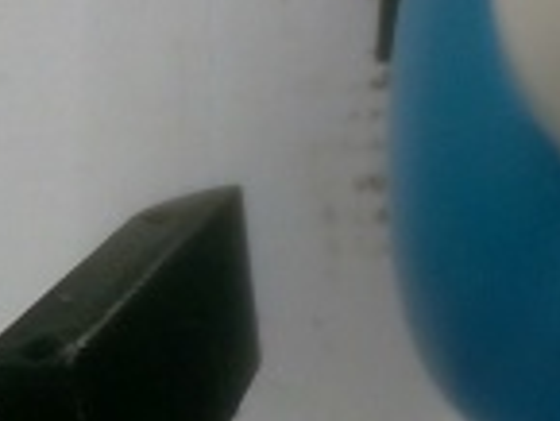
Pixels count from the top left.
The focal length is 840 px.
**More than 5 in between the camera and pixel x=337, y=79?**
Yes.

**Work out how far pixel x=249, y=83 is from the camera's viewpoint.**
29.5 cm.

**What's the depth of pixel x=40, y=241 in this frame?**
31.5 cm.

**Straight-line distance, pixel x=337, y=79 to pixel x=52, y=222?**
11.0 cm.

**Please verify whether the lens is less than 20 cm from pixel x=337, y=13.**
No.

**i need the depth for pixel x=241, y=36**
29.5 cm.

